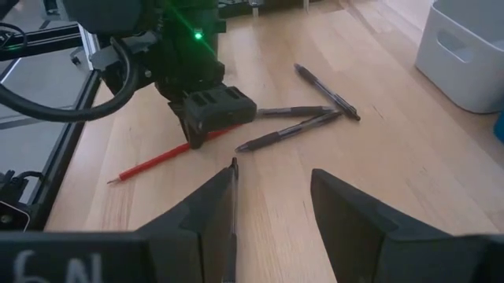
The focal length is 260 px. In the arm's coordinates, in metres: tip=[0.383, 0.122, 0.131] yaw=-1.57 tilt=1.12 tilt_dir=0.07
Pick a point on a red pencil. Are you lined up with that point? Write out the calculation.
Red pencil: pixel (186, 148)
Going straight down, the gripper lands at: (288, 279)
Offset right in the image ≈ -0.111 m
Offset up in the image ≈ 0.150 m
Image right, in the arm's axes = (cos(yaw), sin(yaw)) = (cos(-1.57), sin(-1.57)) = (0.001, -1.000)
Image up, in the arm's axes = (-sin(yaw), cos(yaw)) = (1.000, 0.001)
Move = offset right × image right + offset up × image up = -0.111 × (0.001, -1.000) + 0.150 × (1.000, 0.001) = (0.150, 0.111) m
New position = tip + move = (0.383, 0.122) + (0.150, 0.111) = (0.533, 0.233) m
Distance to move = √(0.150² + 0.111²) = 0.187 m
Lined up (within 0.02 m)? 0.187 ≥ 0.02, so no
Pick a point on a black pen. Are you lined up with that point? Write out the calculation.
Black pen: pixel (324, 119)
Going straight down, the gripper lands at: (288, 279)
Offset right in the image ≈ 0.063 m
Offset up in the image ≈ 0.179 m
Image right, in the arm's axes = (cos(yaw), sin(yaw)) = (cos(-1.57), sin(-1.57)) = (0.001, -1.000)
Image up, in the arm's axes = (-sin(yaw), cos(yaw)) = (1.000, 0.001)
Move = offset right × image right + offset up × image up = 0.063 × (0.001, -1.000) + 0.179 × (1.000, 0.001) = (0.179, -0.063) m
New position = tip + move = (0.383, 0.122) + (0.179, -0.063) = (0.562, 0.059) m
Distance to move = √(0.179² + (-0.063)²) = 0.190 m
Lined up (within 0.02 m)? 0.190 ≥ 0.02, so no
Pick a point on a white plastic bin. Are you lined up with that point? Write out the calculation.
White plastic bin: pixel (461, 51)
Going straight down, the gripper lands at: (288, 279)
Offset right in the image ≈ 0.222 m
Offset up in the image ≈ 0.214 m
Image right, in the arm's axes = (cos(yaw), sin(yaw)) = (cos(-1.57), sin(-1.57)) = (0.001, -1.000)
Image up, in the arm's axes = (-sin(yaw), cos(yaw)) = (1.000, 0.001)
Move = offset right × image right + offset up × image up = 0.222 × (0.001, -1.000) + 0.214 × (1.000, 0.001) = (0.214, -0.222) m
New position = tip + move = (0.383, 0.122) + (0.214, -0.222) = (0.597, -0.100) m
Distance to move = √(0.214² + (-0.222)²) = 0.308 m
Lined up (within 0.02 m)? 0.308 ≥ 0.02, so no
